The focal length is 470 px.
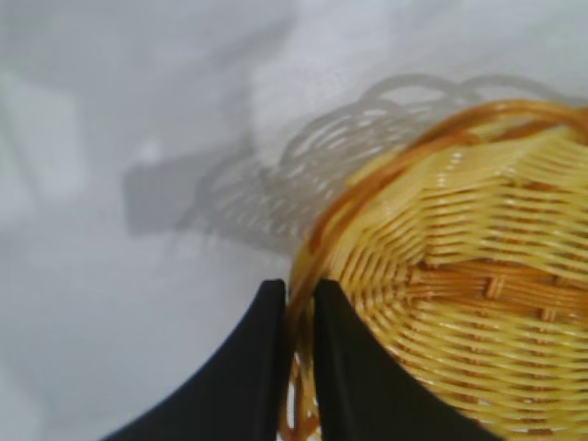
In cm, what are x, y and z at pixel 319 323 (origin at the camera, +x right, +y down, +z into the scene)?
(0.4, 2.4, 9.8)

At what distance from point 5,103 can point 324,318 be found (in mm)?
103

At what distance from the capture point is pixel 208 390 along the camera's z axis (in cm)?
7.4

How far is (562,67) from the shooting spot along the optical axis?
15.6 centimetres

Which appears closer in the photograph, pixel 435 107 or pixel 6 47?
pixel 6 47

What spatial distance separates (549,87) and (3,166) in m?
0.17

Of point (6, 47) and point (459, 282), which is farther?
point (459, 282)

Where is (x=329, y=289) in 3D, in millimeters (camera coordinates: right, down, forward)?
(7, 19, 109)

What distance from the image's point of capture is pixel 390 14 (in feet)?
0.46

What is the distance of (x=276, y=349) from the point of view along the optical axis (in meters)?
0.09

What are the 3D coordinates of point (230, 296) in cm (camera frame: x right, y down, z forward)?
(-2.3, 3.0, 16.0)

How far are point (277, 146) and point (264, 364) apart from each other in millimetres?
80

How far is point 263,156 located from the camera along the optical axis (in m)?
0.15

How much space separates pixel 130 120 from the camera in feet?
0.45

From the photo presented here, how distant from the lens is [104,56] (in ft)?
0.42

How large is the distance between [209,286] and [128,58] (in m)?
0.07

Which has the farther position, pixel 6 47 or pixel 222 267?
pixel 222 267

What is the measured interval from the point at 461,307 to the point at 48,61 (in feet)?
0.47

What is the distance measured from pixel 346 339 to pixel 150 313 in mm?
89

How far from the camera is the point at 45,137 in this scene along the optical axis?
13.4cm

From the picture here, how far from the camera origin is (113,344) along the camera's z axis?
158mm
